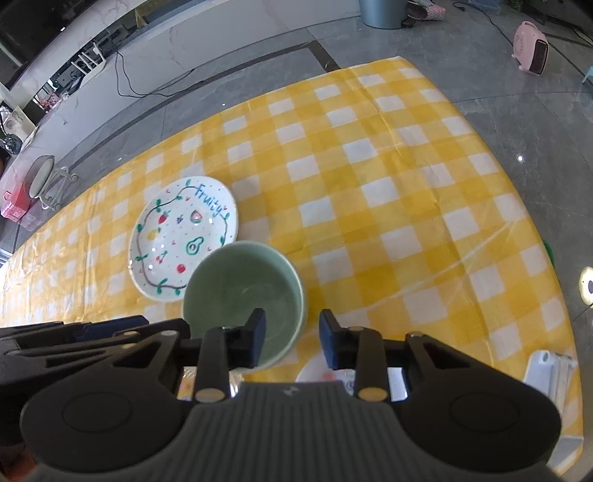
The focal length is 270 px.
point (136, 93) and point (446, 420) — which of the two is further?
point (136, 93)

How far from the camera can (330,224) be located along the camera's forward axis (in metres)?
0.253

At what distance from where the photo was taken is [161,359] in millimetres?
69

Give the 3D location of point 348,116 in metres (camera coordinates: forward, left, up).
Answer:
(0.295, -0.067, 0.156)

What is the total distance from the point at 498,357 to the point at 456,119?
0.260 m

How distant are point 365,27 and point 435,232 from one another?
137.2 cm

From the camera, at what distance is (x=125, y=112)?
1252 mm

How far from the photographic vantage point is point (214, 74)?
112.3 cm

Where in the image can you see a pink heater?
[532, 48]

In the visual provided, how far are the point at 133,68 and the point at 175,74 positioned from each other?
0.808 feet

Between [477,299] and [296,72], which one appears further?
[296,72]

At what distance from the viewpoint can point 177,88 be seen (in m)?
1.167

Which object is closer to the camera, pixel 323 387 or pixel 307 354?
pixel 323 387

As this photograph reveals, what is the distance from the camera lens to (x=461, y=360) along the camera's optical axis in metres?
0.067

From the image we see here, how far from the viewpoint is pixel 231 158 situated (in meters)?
0.314

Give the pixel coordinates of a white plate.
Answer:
(326, 375)

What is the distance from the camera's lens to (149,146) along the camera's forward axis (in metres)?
1.041

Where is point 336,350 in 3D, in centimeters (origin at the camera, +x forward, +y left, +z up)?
(9.5, -1.6, -3.6)

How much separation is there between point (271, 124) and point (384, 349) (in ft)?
1.004
